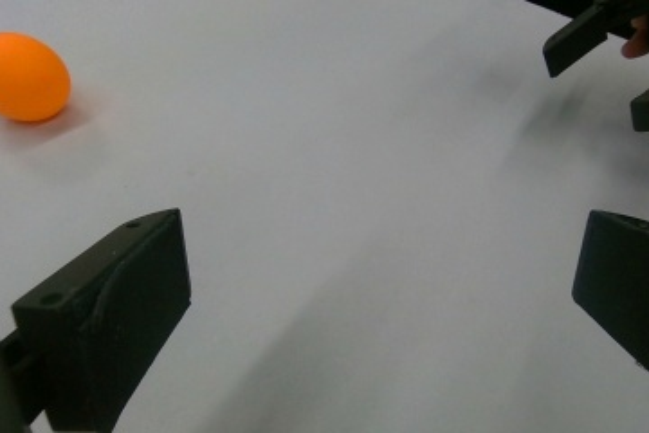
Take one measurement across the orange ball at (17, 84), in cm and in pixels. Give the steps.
Actual size ≈ 4.0 cm
Opposite edges: (17, 33), (17, 119)
Size in pixels = 119 - 33 = 86 px
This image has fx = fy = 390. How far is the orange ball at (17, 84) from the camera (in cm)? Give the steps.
Depth = focal length * actual size / size in pixels = 390 * 4.0 / 86 = 18.1 cm
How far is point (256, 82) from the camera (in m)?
0.250
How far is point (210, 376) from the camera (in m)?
0.139
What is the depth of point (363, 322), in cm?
16.1
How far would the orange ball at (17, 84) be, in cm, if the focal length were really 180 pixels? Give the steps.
Depth = focal length * actual size / size in pixels = 180 * 4.0 / 86 = 8.4 cm
